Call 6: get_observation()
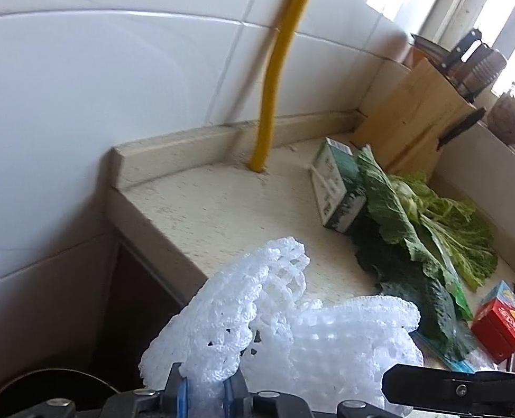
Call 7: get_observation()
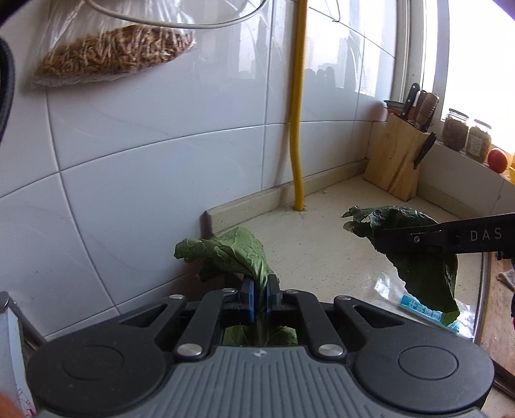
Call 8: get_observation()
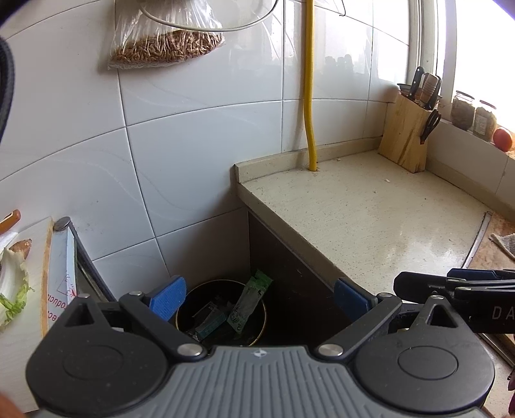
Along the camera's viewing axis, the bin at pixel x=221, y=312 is 65.1 centimetres out.
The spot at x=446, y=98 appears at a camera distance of 54.3 centimetres.
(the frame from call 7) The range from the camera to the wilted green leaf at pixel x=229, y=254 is 15.2 centimetres.
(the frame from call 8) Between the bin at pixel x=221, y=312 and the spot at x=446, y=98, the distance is 100.4 centimetres.
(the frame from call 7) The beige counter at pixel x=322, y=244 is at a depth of 39.9 centimetres.
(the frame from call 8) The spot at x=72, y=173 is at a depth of 33.0 centimetres.
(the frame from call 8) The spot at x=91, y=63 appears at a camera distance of 25.1 centimetres.
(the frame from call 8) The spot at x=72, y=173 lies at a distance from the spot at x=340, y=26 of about 67.7 centimetres.
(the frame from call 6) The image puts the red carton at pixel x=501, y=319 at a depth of 40.1 centimetres.
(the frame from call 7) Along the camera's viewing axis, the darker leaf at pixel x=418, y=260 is 16.0 centimetres out.
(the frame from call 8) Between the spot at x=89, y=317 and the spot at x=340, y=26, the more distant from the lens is the spot at x=340, y=26.
